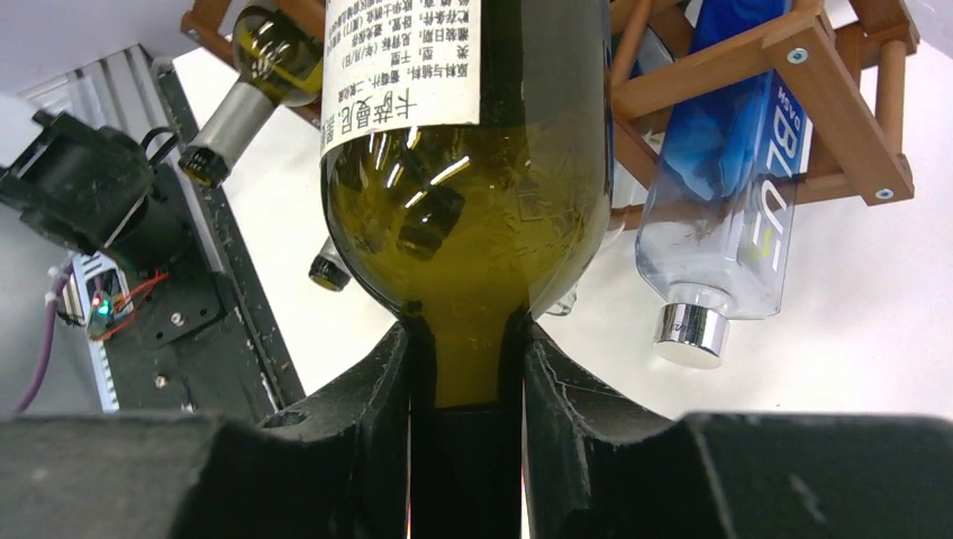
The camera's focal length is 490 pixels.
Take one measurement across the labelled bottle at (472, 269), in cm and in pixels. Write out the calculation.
Real size ≈ 5.5 cm
Edge pixels: (351, 269), (582, 269)
Apparent size = 582 - 351 = 231 px
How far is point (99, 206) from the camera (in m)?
0.342
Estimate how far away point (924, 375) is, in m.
0.360
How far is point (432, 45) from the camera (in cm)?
9.4
